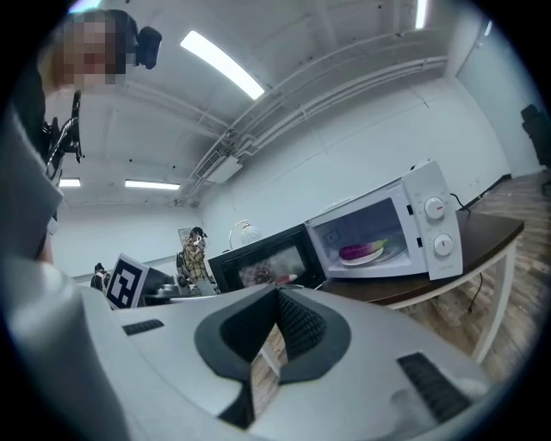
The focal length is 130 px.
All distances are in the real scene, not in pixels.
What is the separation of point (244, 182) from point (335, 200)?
2194mm

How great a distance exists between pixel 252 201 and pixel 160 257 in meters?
2.912

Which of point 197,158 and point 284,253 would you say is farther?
point 197,158

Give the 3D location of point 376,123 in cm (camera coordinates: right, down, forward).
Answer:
(183.2, -171.3, 170.0)

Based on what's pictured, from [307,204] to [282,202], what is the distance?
1.794 ft

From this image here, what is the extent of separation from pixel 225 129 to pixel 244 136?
1.435 feet

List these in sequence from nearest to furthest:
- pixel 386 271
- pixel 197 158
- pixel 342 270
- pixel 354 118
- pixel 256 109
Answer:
1. pixel 386 271
2. pixel 342 270
3. pixel 354 118
4. pixel 256 109
5. pixel 197 158

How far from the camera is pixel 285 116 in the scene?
6.700 ft

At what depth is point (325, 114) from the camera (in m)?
2.101

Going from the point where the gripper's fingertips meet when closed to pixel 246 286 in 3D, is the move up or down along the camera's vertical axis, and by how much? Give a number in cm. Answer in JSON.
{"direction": "down", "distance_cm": 15.1}

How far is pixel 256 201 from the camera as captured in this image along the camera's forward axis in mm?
3096

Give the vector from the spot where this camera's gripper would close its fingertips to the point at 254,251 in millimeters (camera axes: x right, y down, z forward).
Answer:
(-58, 51, 273)

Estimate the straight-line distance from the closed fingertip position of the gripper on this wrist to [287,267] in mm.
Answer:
337

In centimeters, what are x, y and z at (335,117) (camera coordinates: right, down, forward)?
(115.4, -195.0, 203.6)

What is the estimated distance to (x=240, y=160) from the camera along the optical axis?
3029mm

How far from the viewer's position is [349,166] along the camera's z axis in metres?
2.067

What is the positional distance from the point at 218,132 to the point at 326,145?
221.1 centimetres

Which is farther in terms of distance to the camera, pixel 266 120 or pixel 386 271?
pixel 266 120

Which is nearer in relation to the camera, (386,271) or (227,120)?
(386,271)

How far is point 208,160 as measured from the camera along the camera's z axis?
100.00 inches

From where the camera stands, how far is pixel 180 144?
2202 mm

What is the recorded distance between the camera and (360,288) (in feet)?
1.029

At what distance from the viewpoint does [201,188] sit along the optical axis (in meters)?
3.796

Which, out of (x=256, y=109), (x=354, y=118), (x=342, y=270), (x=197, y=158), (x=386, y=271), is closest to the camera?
(x=386, y=271)

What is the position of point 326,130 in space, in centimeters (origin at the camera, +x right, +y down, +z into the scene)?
(98.3, -169.3, 215.8)

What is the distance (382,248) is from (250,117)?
3.067m

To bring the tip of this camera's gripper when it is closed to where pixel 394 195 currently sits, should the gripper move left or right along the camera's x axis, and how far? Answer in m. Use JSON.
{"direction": "right", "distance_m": 0.272}
